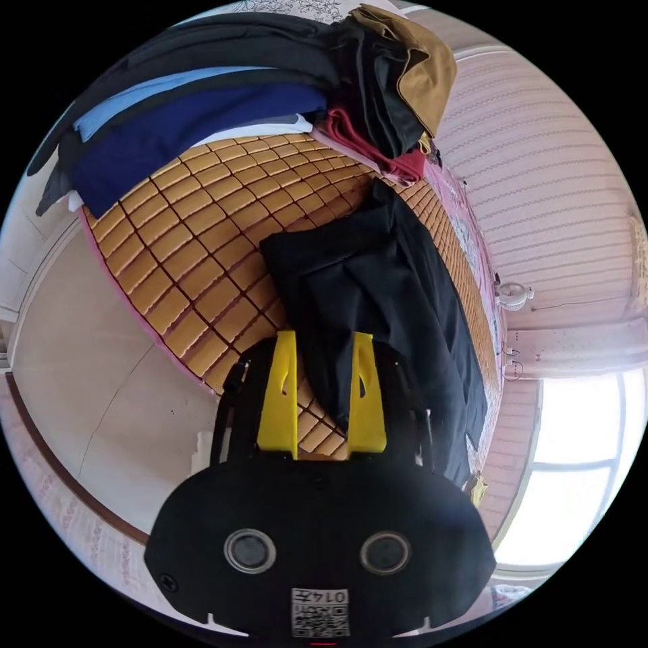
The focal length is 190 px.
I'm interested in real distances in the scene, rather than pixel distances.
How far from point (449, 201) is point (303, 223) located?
90.6 centimetres

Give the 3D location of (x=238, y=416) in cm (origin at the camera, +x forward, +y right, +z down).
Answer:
(6.7, -3.5, 3.5)

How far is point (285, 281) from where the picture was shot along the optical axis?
0.172 meters

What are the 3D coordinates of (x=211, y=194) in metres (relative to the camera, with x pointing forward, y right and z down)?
(0.141, -0.115, -0.137)

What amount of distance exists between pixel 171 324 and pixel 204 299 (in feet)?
0.115

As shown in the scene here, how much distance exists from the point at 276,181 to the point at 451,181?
1327 mm

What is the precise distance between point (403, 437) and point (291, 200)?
241 mm

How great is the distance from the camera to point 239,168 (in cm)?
15.7

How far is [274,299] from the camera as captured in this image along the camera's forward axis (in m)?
0.173

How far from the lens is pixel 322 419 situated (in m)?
0.193

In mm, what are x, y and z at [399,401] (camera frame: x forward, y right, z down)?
(75, 32, 31)

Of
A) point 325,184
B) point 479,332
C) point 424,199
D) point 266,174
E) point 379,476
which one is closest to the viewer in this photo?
point 379,476

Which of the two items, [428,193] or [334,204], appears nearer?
[334,204]

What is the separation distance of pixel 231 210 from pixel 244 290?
8.6cm

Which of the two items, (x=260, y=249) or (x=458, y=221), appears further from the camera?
(x=458, y=221)

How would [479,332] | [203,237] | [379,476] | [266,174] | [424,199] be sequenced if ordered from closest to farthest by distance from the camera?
[379,476] → [203,237] → [266,174] → [424,199] → [479,332]

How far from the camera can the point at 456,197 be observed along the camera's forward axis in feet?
2.610

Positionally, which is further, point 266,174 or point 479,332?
point 479,332

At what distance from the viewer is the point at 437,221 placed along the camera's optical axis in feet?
1.515

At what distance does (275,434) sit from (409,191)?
553 mm

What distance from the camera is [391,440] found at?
0.061 m

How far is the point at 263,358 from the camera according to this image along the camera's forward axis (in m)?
0.094

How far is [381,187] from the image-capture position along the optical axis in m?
0.282
